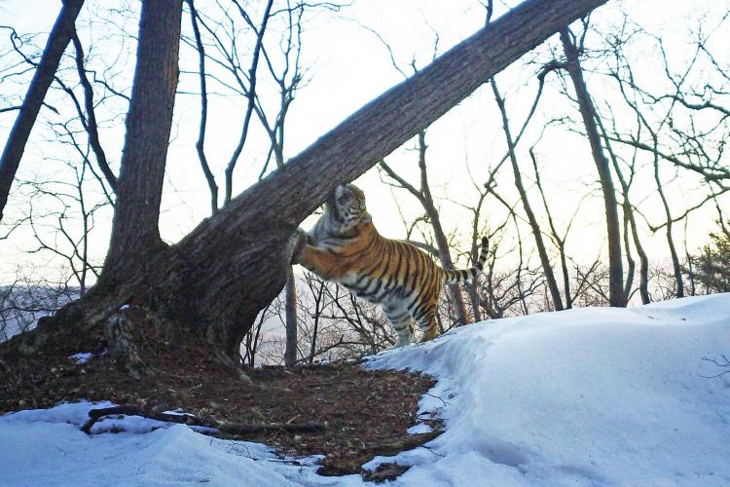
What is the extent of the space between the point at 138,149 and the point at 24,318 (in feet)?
37.5

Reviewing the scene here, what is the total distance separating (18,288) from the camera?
1273 cm

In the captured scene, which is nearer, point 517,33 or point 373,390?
point 373,390

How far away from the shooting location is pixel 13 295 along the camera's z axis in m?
12.8

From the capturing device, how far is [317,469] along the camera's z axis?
2.65 meters

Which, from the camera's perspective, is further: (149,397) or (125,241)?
(125,241)

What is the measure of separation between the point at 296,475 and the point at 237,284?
206 centimetres

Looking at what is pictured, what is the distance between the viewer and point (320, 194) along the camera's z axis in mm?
4789

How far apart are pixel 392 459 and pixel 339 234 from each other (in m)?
4.34

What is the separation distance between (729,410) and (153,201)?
4337mm

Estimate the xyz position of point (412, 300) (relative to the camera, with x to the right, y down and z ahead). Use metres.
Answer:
(0.75, 0.90, 8.40)

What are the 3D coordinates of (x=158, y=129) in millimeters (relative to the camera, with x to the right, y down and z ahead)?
(-1766, -976, 4523)

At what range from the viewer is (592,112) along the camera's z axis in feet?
28.4

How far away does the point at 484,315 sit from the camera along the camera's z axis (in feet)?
65.7

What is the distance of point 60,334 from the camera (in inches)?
141

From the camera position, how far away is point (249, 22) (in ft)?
34.8

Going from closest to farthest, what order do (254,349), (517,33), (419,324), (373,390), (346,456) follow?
1. (346,456)
2. (373,390)
3. (517,33)
4. (419,324)
5. (254,349)

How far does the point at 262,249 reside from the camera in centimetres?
438

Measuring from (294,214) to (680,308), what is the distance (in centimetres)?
349

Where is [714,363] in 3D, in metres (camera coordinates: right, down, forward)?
(2.29, 0.79, 3.47)

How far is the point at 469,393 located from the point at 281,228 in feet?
6.78

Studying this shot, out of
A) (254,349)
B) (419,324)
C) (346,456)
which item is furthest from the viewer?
(254,349)

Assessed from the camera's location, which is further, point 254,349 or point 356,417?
point 254,349
